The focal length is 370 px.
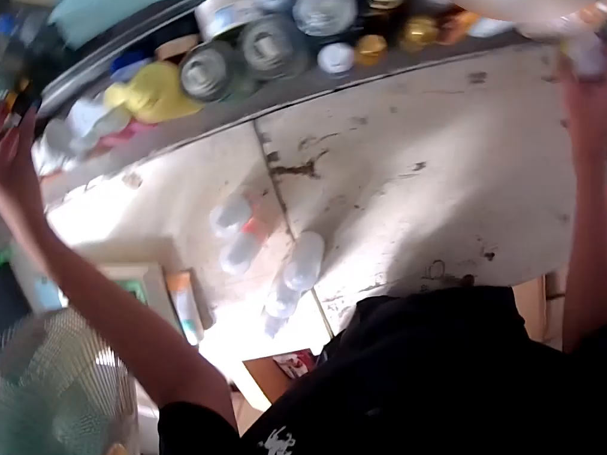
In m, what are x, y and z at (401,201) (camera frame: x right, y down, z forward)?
(0.143, -0.038, 0.522)

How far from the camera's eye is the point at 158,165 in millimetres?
554

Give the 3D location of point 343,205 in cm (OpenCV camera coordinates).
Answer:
(5.8, -3.3, 53.8)

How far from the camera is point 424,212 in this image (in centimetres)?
52.1

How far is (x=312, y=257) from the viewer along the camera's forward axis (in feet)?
1.632

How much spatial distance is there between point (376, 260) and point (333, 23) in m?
0.373

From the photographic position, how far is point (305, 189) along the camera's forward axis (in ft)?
1.765

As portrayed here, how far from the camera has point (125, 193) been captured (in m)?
0.577

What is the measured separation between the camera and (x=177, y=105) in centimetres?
36.0

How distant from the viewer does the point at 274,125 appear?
20.46 inches

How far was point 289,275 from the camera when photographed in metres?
0.468

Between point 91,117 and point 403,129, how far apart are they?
1.304 feet

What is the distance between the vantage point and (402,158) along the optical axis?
1.651 feet

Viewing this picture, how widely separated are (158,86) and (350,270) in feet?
1.261

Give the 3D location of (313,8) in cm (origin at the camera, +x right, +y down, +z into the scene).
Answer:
(0.1, -17.5, 25.9)
